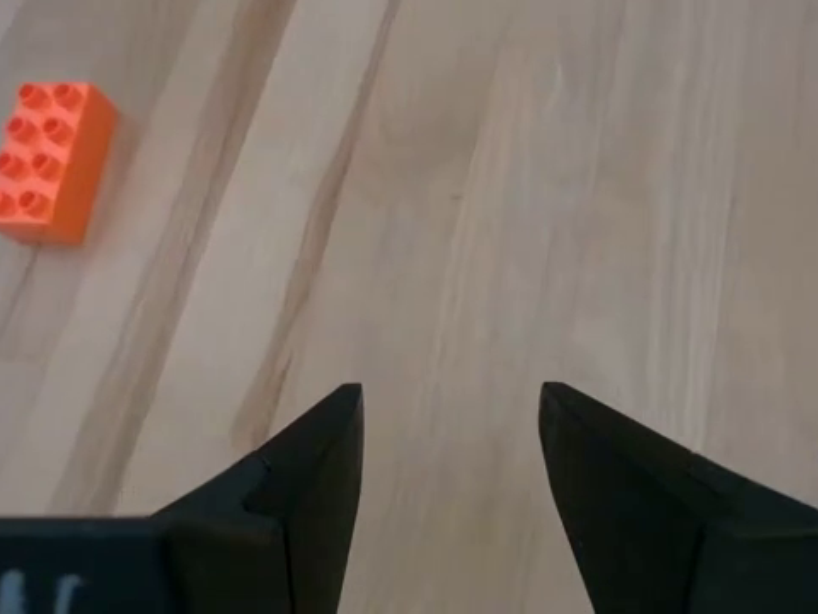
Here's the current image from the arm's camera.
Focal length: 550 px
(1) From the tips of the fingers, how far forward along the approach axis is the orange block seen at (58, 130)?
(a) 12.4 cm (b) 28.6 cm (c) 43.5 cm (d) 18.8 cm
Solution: a
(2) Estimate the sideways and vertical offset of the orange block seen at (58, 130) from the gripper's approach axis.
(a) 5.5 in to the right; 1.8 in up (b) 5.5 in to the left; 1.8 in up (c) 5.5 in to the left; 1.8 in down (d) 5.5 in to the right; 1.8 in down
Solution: b
